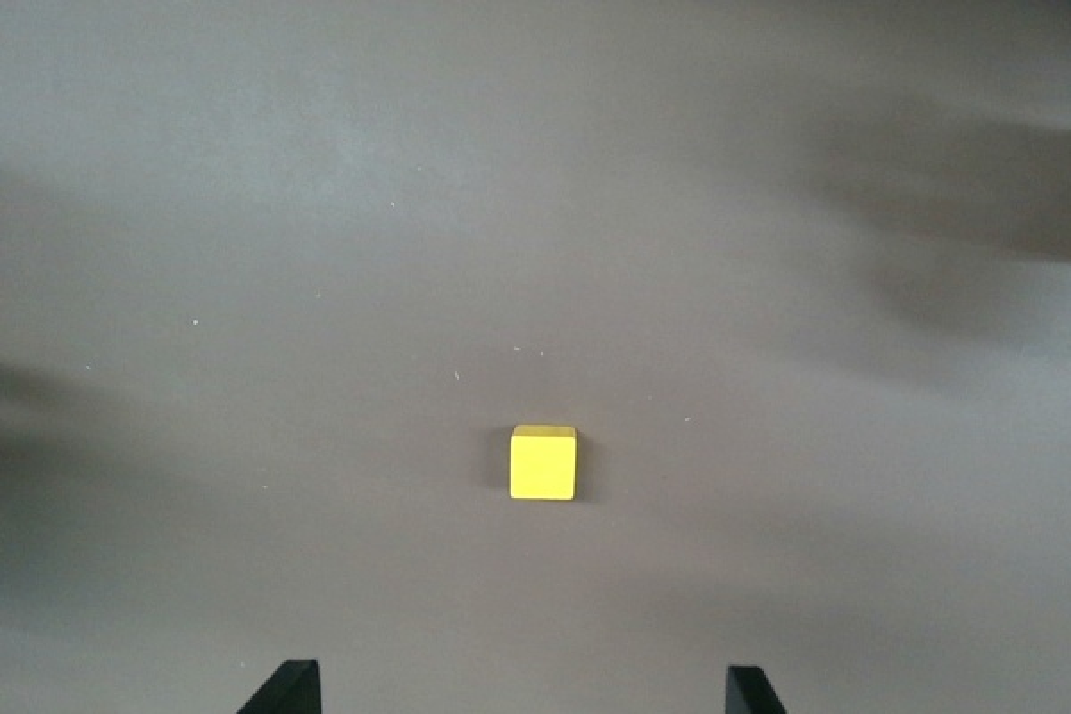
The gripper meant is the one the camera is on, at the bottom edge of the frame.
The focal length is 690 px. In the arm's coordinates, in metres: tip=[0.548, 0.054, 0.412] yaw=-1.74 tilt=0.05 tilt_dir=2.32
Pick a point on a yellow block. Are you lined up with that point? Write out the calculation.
Yellow block: at (541, 447)
Going straight down, the gripper lands at: (572, 429)
Offset right in the image ≈ -0.023 m
Offset up in the image ≈ -0.009 m
Image right, in the arm's axes = (cos(yaw), sin(yaw)) = (cos(-1.74), sin(-1.74)) = (-0.168, -0.986)
Image up, in the arm's axes = (-sin(yaw), cos(yaw)) = (0.986, -0.168)
Move = offset right · image right + offset up · image up = -0.023 · (-0.168, -0.986) + (-0.009) · (0.986, -0.168) = (-0.005, 0.024) m
New position = tip + move = (0.548, 0.054) + (-0.005, 0.024) = (0.543, 0.078) m
Length of the move = √((-0.005)² + 0.024²) = 0.025 m
Lined up (within 0.02 m)? 0.025 ≥ 0.02, so no
